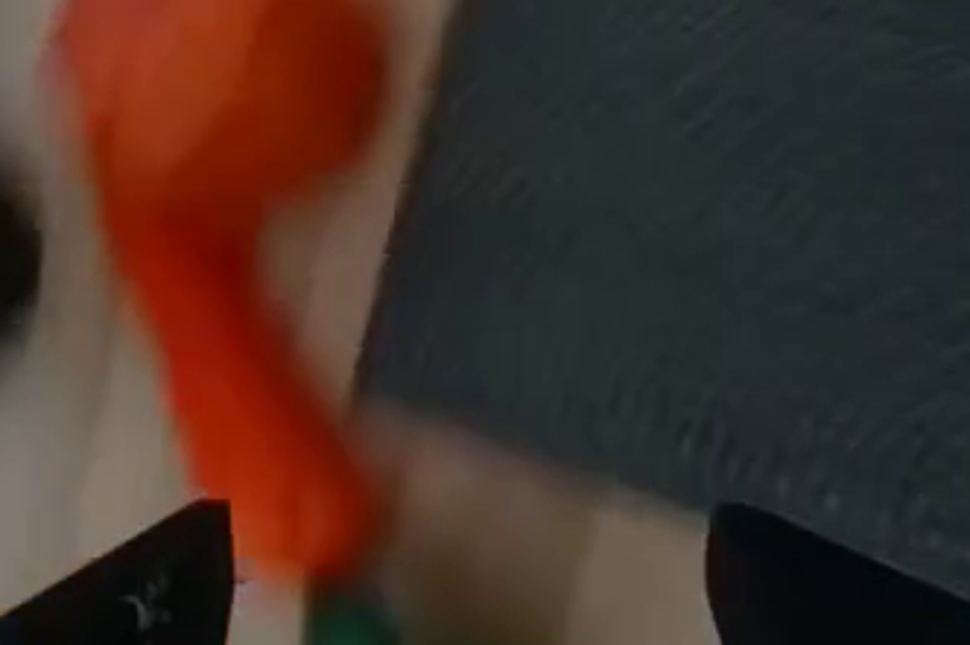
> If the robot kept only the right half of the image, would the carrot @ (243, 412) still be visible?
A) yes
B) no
B) no
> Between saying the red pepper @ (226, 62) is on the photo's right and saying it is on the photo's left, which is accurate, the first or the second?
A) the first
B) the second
B) the second
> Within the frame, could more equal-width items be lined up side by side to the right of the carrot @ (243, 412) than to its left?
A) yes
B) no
A) yes
